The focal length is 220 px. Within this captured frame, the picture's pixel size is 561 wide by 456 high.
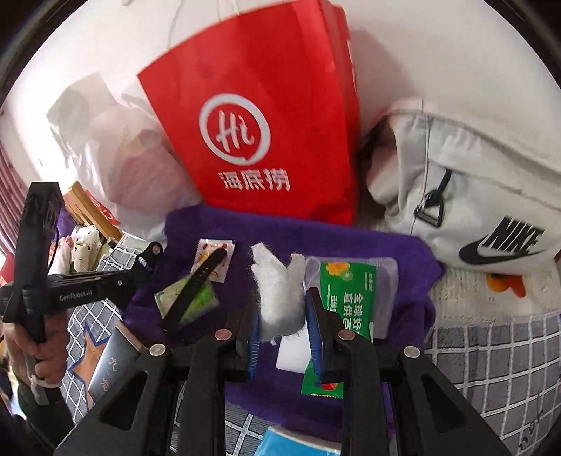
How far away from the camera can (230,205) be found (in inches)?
11.96

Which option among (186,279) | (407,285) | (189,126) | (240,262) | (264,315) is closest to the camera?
(264,315)

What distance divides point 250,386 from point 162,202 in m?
0.286

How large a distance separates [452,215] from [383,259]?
9.2cm

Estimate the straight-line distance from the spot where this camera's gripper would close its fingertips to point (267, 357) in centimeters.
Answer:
10.8

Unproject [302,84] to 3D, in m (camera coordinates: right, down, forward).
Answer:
(0.014, -0.127, 0.143)

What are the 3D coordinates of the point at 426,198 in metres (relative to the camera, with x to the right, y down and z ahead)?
(0.144, -0.042, 0.183)

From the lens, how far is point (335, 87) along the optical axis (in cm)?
13.8

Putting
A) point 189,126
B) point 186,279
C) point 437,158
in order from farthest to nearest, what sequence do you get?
point 186,279 → point 189,126 → point 437,158

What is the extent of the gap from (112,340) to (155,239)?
20.3cm

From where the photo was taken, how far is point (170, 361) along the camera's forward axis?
0.061 metres

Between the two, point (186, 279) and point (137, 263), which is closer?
point (137, 263)

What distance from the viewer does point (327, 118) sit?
0.535ft

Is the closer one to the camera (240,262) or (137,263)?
(137,263)

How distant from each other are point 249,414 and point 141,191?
1.068 ft

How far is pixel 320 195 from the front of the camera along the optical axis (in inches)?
9.11

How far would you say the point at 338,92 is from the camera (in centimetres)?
14.2

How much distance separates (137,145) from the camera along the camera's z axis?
0.851 ft

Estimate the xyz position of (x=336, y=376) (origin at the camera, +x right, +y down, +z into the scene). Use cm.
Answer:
(1.9, 5.0, 6.5)

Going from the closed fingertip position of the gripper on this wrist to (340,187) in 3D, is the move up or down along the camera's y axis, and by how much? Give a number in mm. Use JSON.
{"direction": "up", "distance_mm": 90}

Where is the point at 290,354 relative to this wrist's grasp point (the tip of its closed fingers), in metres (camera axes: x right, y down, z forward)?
(0.004, 0.061, 0.036)

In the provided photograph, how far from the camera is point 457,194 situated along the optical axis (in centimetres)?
15.6

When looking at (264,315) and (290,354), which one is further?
(290,354)

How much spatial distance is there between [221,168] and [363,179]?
175 mm

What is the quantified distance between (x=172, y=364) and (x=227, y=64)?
21.6 centimetres

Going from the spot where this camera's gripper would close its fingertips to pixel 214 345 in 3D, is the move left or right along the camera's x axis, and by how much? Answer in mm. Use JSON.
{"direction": "left", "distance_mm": 27}

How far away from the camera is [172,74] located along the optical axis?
155mm
